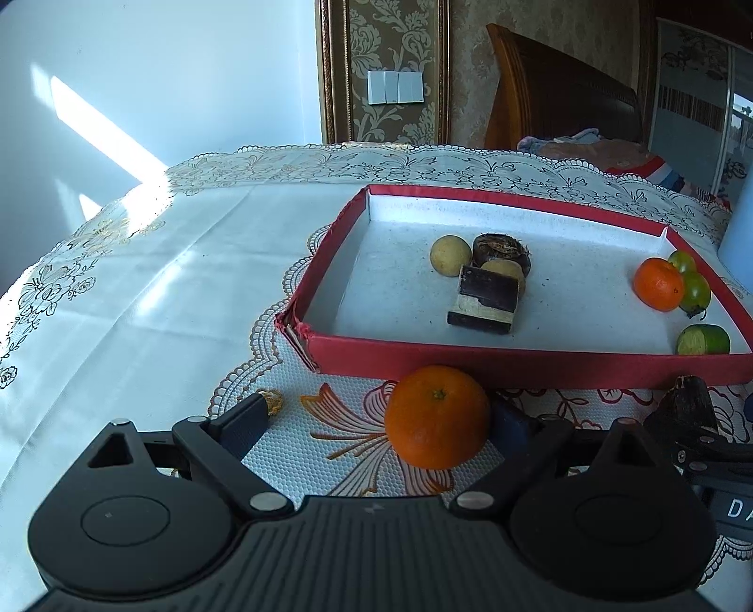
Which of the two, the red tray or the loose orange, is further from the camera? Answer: the red tray
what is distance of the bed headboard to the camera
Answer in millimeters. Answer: 1047 mm
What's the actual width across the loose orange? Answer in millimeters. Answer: 41 mm
